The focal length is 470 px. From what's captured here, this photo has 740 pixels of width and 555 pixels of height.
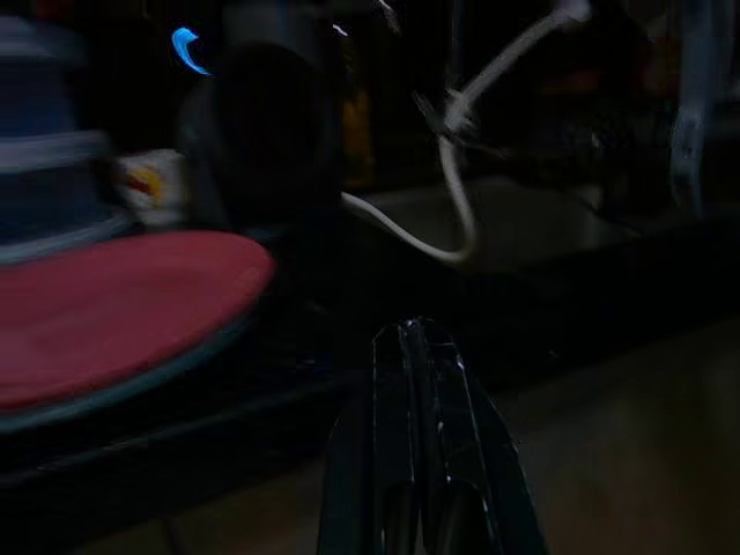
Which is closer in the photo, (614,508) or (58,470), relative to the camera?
(58,470)

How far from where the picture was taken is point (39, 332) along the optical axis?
10.96 inches

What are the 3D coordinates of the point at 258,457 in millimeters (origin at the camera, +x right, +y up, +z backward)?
(-57, -90, -231)

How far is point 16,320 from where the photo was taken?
0.956 ft

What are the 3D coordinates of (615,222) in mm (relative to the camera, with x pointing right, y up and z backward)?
(425, 93, -811)

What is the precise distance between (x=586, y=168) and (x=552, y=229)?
0.427 ft

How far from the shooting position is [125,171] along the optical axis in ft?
1.79

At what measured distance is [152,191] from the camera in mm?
554

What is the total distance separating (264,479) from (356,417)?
192 mm

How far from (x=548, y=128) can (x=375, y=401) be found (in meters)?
0.87

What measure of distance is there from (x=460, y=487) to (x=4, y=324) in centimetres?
32.7

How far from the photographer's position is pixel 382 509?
0.06 meters

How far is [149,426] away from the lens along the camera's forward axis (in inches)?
8.26

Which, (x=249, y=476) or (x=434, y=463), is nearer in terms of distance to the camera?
(x=434, y=463)

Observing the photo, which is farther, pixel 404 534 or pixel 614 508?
pixel 614 508

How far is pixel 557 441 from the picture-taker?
1.120 feet

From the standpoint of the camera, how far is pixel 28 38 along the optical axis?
46.4cm

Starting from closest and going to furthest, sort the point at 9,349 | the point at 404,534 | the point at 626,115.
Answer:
1. the point at 404,534
2. the point at 9,349
3. the point at 626,115

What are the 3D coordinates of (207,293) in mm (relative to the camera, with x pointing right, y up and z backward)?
(-108, -11, -307)

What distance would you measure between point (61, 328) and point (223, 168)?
212 mm

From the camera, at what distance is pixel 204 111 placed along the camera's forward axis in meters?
0.43

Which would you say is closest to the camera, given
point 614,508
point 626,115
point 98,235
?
point 614,508

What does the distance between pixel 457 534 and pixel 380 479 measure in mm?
12
